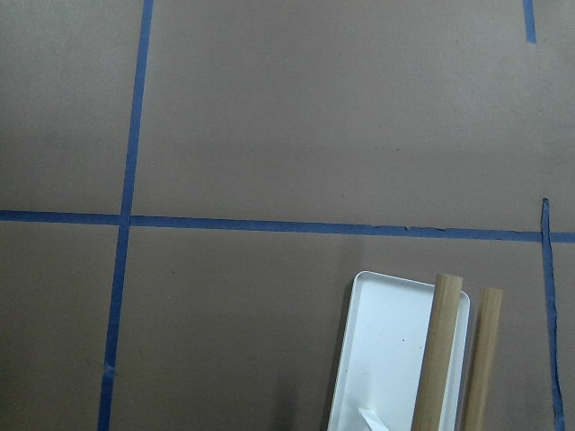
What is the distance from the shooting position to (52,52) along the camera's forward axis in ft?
1.383

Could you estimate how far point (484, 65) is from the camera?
16.93 inches

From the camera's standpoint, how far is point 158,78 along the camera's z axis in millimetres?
419

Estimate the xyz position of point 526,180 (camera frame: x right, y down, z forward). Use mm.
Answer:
(234, -36, 409)

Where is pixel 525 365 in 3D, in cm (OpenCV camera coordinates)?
(21.5, 13.4, 37.8)

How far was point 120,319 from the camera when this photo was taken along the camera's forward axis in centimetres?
37.7

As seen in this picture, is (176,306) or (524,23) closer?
(176,306)

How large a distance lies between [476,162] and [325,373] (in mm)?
249

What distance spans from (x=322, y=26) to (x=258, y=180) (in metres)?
0.178

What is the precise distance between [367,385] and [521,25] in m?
0.400

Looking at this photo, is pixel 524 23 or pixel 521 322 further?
pixel 524 23

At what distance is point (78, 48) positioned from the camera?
42.3 centimetres

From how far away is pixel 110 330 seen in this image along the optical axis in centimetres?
37.5

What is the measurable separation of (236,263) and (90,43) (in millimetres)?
271

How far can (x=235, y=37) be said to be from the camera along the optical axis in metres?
0.429

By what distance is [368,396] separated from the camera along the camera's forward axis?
0.369 m

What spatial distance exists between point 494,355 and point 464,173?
0.171 meters

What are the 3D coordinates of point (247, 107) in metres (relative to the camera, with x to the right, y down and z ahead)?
(-0.040, -0.110, 0.415)

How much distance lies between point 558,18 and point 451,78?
5.59 inches

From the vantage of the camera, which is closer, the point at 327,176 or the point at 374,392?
the point at 374,392

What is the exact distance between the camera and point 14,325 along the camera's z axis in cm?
37.4
